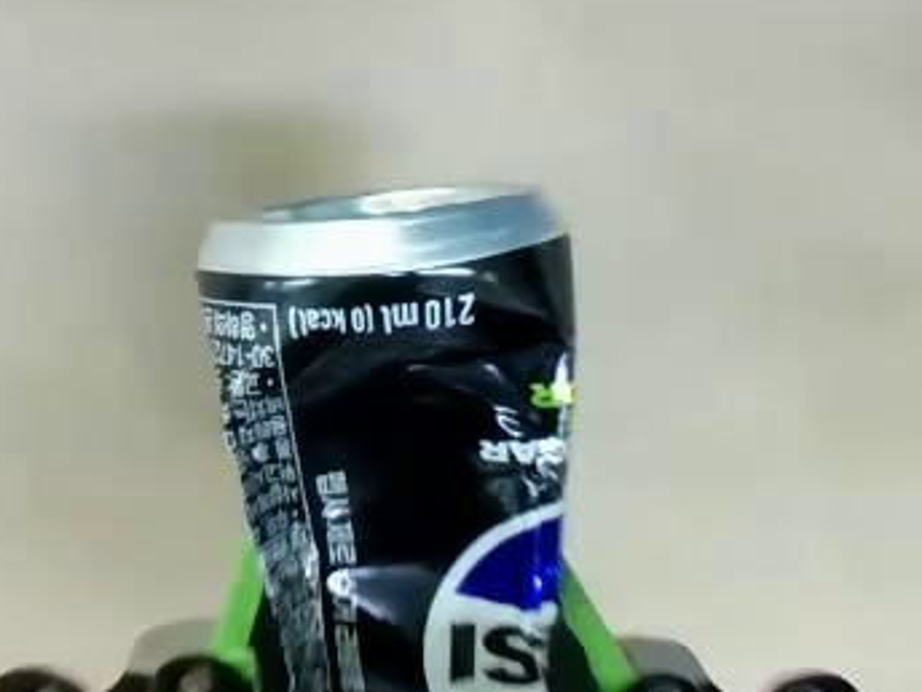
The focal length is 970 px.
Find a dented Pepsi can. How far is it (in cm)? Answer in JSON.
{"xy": [389, 325], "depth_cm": 10.9}
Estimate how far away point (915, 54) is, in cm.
22.4
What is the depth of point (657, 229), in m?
0.22
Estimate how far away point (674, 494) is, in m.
0.24
